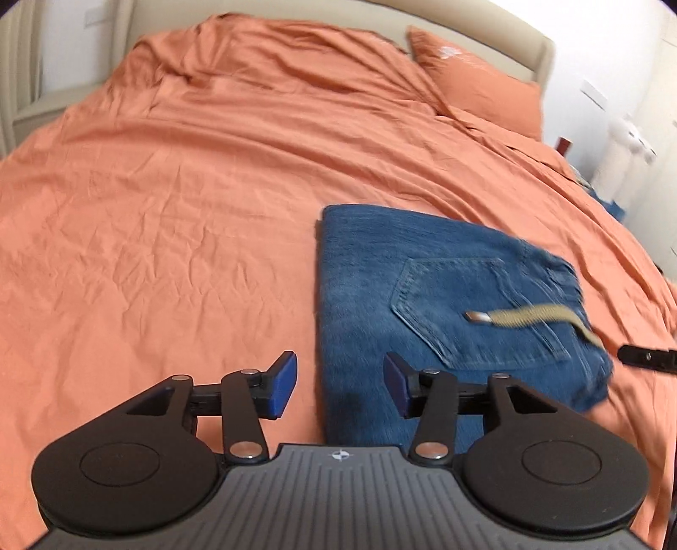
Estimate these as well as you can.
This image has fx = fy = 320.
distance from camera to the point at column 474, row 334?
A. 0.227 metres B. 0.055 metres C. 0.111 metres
A

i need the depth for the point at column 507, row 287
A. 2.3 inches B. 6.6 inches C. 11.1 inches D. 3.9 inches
C

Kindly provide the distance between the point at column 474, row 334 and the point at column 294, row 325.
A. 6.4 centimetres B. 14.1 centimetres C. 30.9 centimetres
B

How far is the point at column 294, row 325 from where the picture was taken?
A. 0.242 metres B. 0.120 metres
A

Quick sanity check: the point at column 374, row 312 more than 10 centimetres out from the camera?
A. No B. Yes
B

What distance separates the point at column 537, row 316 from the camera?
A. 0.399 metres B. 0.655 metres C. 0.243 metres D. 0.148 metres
C

